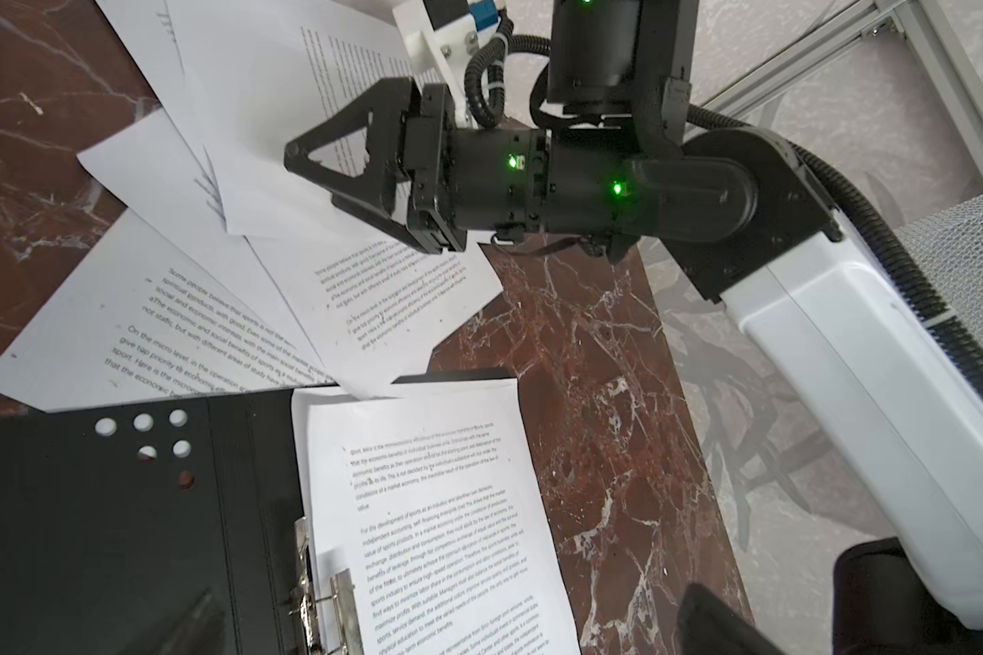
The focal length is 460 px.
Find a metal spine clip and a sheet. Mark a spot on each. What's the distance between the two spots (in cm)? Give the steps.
Metal spine clip: pixel (313, 654), depth ≈ 24.0 cm
Sheet: pixel (141, 332), depth ≈ 23.7 cm
Gap in the image plane ≈ 18.1 cm
Depth gap = 24.0 - 23.7 = 0.3 cm
Total distance = sqrt(gap in the image plane^2 + depth gap^2) = sqrt(18.1^2 + 0.3^2) = 18.1 cm
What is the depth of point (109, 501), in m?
0.21
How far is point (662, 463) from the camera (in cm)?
56.7
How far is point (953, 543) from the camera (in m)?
0.21
